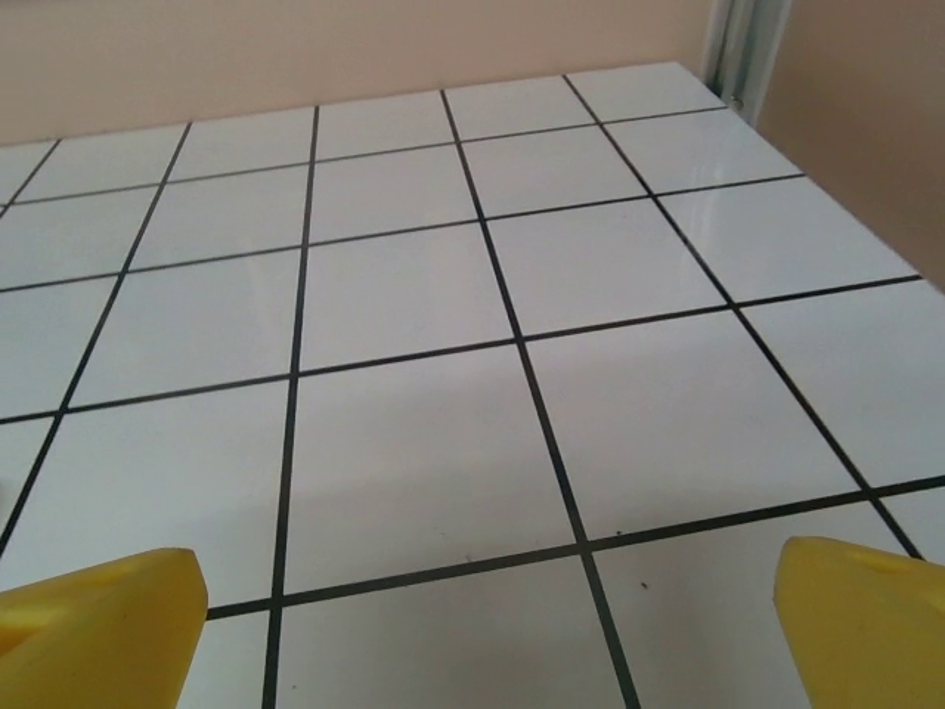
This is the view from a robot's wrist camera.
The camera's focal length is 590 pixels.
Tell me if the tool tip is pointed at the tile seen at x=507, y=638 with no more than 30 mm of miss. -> No
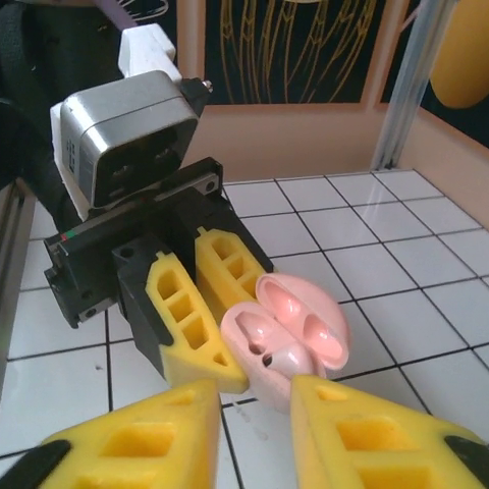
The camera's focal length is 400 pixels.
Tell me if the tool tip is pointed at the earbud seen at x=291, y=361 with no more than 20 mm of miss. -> No
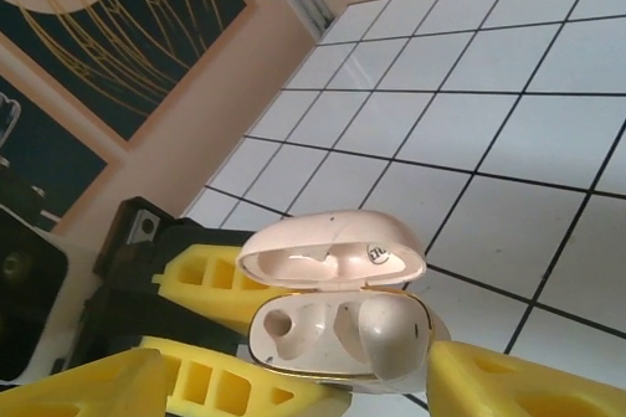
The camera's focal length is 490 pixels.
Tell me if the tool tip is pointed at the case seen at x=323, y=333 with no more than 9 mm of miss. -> No
